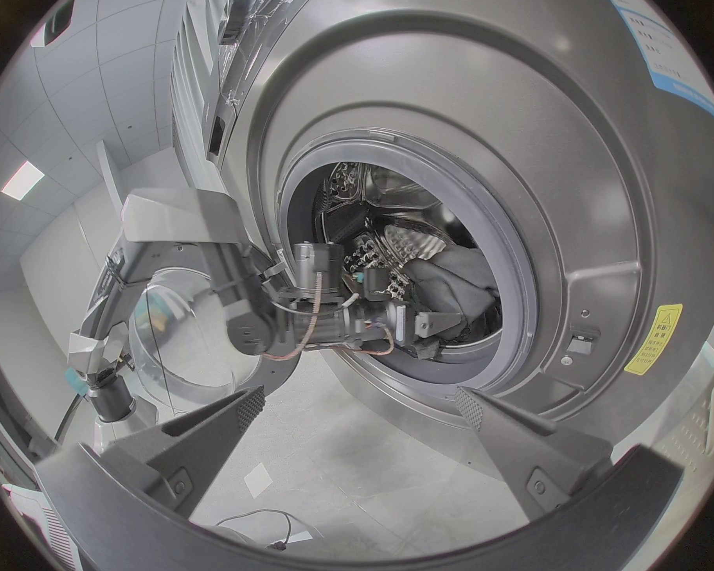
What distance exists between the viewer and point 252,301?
0.209 metres

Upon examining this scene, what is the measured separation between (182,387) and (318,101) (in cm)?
63.2

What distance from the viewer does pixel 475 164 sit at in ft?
0.285

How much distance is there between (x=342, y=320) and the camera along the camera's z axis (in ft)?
0.790

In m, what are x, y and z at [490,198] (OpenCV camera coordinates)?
(0.071, -0.046, 0.091)

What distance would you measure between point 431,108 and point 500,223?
0.071 m

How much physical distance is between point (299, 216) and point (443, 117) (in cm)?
21.7

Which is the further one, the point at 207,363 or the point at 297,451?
the point at 297,451

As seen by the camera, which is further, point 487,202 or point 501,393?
point 501,393

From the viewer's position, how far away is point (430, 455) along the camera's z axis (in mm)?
399

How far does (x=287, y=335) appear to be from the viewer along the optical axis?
0.232 metres

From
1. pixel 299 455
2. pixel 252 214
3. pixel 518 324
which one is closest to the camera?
pixel 518 324

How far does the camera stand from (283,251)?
32.9 cm

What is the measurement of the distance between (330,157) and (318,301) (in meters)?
0.148

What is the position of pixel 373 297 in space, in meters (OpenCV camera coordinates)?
(0.021, 0.015, 0.261)

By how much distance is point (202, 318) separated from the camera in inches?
13.38

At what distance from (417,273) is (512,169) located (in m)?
0.259

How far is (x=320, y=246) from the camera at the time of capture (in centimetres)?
21.6

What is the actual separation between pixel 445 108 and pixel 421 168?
36 millimetres

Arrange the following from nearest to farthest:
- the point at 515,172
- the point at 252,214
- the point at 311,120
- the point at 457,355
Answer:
1. the point at 515,172
2. the point at 311,120
3. the point at 457,355
4. the point at 252,214

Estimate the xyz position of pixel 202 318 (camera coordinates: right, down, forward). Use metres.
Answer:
(-0.303, 0.064, 0.339)

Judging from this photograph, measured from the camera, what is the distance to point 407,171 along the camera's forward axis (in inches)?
4.42

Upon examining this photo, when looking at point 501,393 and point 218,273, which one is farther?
point 218,273
